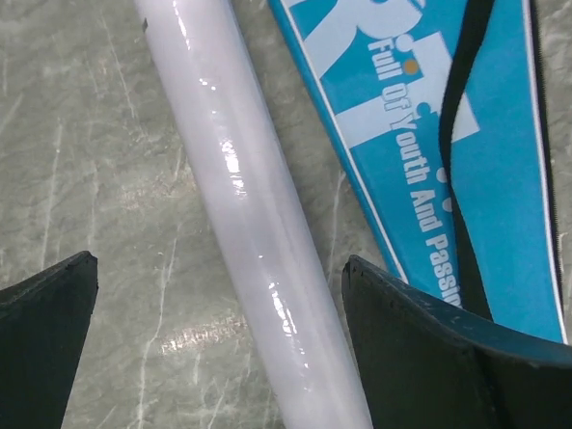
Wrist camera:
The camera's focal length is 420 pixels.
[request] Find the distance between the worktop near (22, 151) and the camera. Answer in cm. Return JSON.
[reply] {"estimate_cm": 31.5}
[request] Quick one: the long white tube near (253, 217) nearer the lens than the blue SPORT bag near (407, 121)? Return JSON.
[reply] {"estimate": true}
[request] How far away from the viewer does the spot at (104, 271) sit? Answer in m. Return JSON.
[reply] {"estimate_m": 0.330}
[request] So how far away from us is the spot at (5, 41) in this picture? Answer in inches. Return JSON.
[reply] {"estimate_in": 12.1}
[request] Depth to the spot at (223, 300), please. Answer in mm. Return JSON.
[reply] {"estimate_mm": 342}
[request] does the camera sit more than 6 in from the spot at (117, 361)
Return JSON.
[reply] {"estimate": true}
